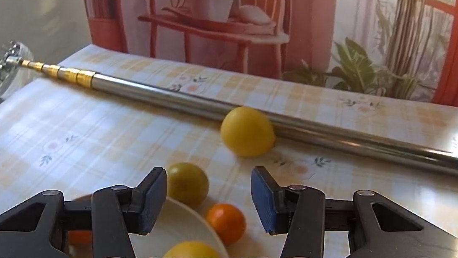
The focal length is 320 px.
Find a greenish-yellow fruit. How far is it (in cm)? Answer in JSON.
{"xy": [188, 182], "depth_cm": 28.3}
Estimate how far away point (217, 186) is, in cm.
32.6
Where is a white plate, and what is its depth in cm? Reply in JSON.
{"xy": [181, 226], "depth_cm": 26.4}
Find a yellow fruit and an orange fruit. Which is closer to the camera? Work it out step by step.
Yellow fruit: at (192, 250), depth ≈ 20.6 cm
Orange fruit: at (226, 223), depth ≈ 25.2 cm
Depths: 20.6 < 25.2
Closer to the camera: yellow fruit
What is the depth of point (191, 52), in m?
0.921
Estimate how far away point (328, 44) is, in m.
0.713
